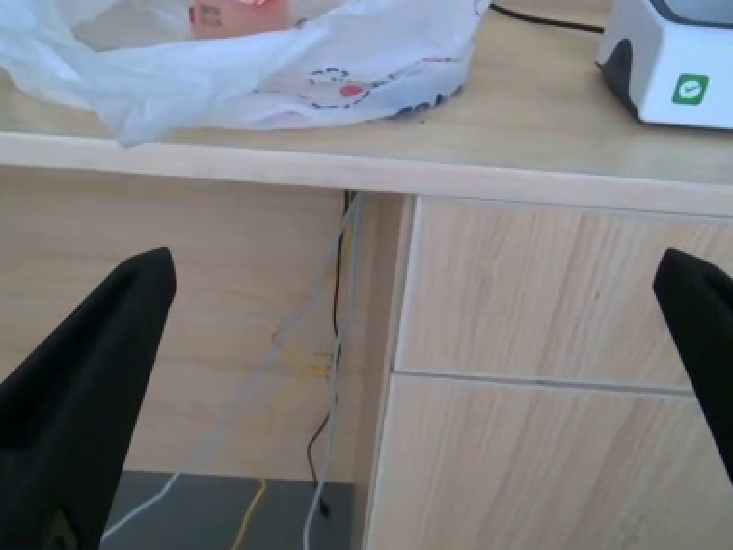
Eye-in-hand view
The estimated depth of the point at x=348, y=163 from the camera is 314 mm.
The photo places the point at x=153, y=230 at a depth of 881 mm.
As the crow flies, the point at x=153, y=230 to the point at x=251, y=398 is 349 mm.
